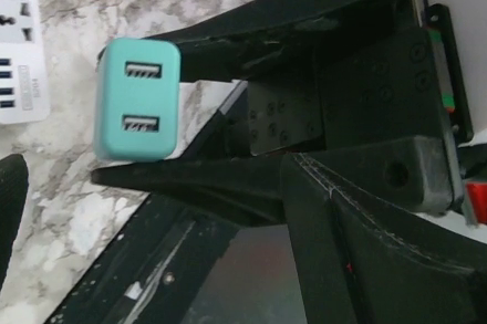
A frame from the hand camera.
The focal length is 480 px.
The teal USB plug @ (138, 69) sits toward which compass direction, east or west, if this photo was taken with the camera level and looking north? west
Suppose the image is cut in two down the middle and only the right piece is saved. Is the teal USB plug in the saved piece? no
